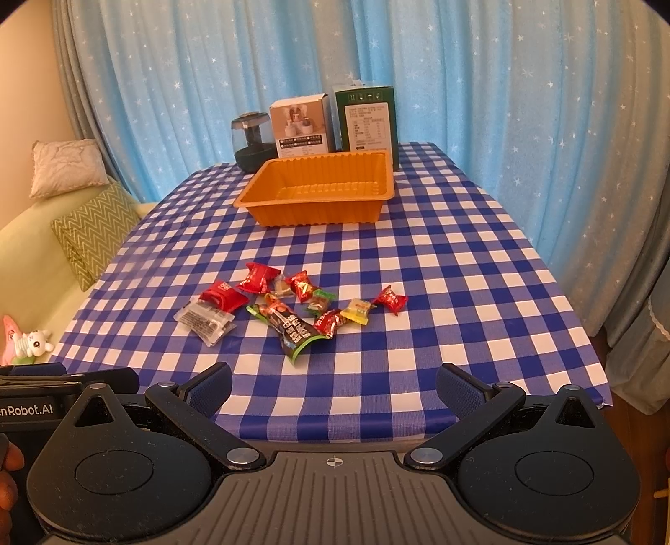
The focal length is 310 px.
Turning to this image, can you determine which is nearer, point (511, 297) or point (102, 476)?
point (102, 476)

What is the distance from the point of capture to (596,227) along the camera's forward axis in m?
0.88

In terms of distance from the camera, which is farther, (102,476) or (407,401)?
(407,401)

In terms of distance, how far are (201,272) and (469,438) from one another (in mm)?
493

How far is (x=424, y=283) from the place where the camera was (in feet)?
1.30

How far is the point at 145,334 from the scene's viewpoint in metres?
0.39

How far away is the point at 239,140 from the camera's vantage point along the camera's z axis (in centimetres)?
77.9

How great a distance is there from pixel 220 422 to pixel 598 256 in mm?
1365

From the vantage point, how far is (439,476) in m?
0.05

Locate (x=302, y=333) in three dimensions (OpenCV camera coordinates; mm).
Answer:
(-33, 46, 329)

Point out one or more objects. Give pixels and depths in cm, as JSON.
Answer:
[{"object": "dark jar", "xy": [251, 142], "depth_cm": 78.3}, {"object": "white box", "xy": [302, 124], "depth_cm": 68.9}, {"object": "empty orange tray", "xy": [318, 211], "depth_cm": 51.0}, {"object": "green-edged pouch", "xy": [290, 329], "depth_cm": 34.0}, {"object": "green box", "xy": [369, 119], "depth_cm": 60.6}, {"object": "red packet", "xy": [223, 295], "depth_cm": 39.4}]

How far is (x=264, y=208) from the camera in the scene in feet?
1.68

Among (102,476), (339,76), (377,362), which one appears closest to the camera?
(102,476)

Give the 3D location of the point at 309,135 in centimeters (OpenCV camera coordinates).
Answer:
(-6.1, -38.1, 70.8)

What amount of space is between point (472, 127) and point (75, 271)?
1698 millimetres

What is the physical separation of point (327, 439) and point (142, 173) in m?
1.62

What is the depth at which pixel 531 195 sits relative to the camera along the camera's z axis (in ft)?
2.83

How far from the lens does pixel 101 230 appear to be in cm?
109.6
